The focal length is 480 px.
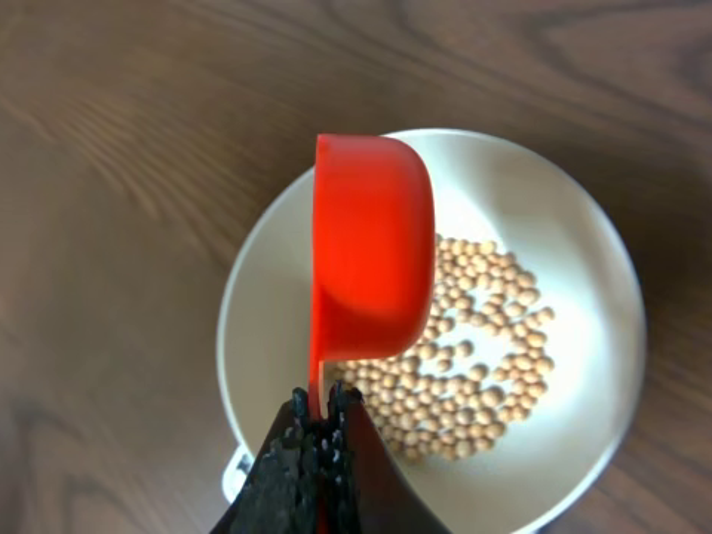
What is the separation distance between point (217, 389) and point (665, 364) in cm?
26.4

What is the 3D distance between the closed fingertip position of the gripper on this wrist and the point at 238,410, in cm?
12.7

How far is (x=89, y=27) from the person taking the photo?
0.562 meters

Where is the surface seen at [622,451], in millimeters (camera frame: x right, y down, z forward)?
(124, 87, 239)

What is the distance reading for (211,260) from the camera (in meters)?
0.372

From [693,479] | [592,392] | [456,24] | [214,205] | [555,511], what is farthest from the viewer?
[214,205]

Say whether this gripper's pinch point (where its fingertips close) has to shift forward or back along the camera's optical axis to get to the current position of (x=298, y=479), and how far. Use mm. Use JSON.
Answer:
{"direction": "back", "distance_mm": 26}

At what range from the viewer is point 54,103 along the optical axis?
541 millimetres

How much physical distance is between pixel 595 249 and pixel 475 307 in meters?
0.074

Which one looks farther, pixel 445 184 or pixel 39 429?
pixel 39 429

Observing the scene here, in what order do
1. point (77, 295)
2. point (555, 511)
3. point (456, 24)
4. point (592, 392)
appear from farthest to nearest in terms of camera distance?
point (77, 295) > point (456, 24) > point (592, 392) > point (555, 511)

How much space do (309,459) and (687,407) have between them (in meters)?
0.228

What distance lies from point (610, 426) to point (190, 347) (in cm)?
28.3

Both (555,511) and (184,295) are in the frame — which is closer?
(555,511)

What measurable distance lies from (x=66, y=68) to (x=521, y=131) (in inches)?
21.43

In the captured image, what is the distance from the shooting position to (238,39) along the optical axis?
1.447ft

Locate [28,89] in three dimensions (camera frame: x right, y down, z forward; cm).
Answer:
(-42.3, -22.9, 57.7)

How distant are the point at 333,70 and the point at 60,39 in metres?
0.440

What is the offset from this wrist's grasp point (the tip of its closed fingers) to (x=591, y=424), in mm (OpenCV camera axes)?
(90, 20, 79)

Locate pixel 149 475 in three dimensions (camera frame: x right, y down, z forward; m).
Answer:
(-0.150, 0.151, 0.334)

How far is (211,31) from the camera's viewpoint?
0.460 metres

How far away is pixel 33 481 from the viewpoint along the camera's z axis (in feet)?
1.234

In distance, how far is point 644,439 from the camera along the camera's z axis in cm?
23.7

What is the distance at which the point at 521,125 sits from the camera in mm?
307

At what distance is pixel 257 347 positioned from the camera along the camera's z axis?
0.234 m

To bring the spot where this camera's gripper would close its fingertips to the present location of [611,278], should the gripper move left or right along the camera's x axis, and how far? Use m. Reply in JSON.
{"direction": "right", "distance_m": 0.095}

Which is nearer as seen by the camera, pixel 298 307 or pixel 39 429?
pixel 298 307
